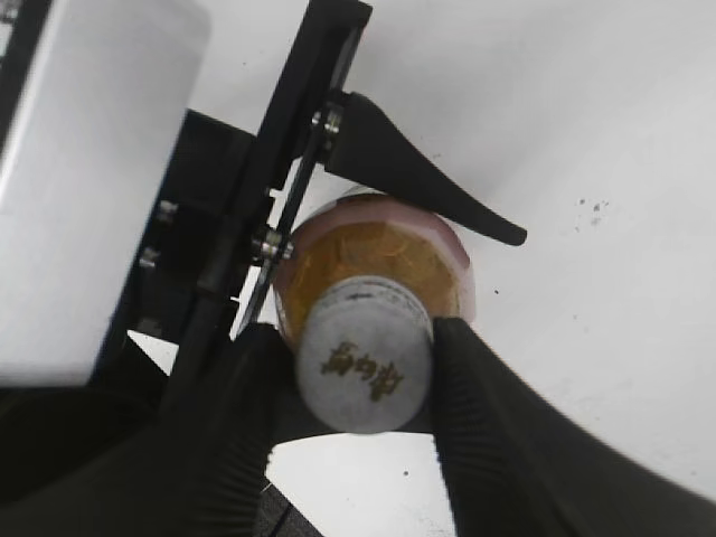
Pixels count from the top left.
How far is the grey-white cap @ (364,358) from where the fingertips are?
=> 0.5 inches
